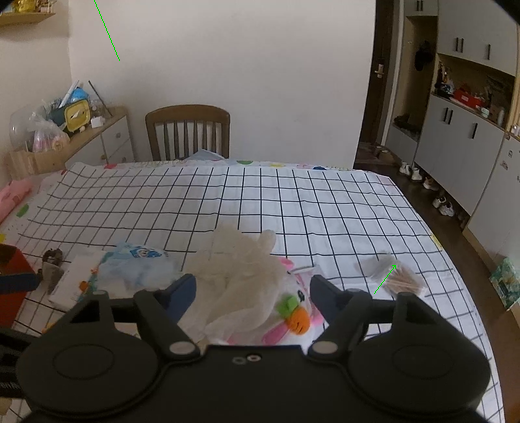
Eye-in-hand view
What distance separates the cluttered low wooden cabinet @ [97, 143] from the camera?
Its depth is about 32.4 inches.
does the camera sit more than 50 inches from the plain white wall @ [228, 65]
no
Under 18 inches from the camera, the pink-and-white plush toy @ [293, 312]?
yes
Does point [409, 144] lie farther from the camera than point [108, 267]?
yes
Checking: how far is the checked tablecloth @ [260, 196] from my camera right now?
Roughly 19.1 inches.
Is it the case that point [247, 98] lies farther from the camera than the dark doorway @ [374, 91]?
no
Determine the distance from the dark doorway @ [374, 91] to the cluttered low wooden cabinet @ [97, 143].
roughly 116.3 inches
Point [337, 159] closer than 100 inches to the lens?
yes
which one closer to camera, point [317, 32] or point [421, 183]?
I'd say point [317, 32].
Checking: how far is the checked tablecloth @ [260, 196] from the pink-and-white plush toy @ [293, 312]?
roughly 12.6 inches
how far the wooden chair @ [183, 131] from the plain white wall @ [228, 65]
They're about 15.9 inches apart.
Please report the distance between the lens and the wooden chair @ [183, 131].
The depth is 44.5 inches.
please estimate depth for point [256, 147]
The depth is 50.1 inches.
